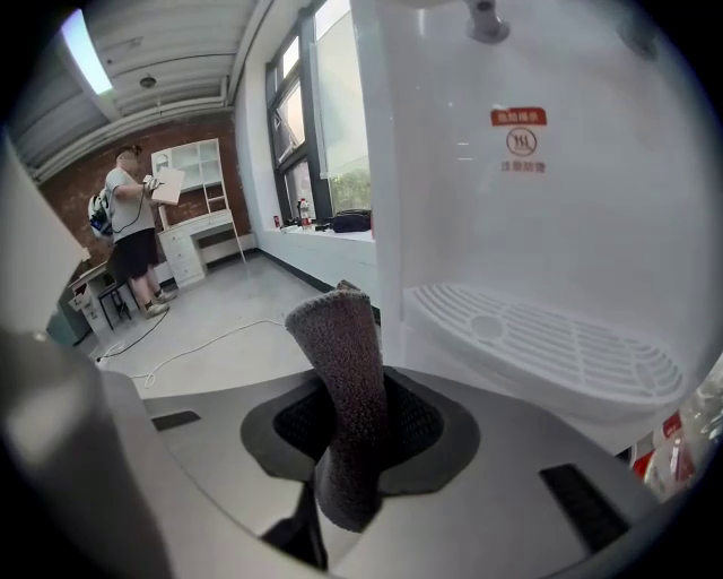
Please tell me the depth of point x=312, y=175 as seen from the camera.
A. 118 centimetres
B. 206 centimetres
A
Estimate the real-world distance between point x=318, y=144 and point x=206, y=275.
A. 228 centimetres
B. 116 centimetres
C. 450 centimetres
A
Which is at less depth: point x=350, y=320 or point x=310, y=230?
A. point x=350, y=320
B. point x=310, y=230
A
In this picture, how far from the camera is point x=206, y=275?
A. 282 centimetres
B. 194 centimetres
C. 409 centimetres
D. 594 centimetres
B
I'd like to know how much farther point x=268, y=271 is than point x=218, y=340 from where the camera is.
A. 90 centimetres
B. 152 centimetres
A
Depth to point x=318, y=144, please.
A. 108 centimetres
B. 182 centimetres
A
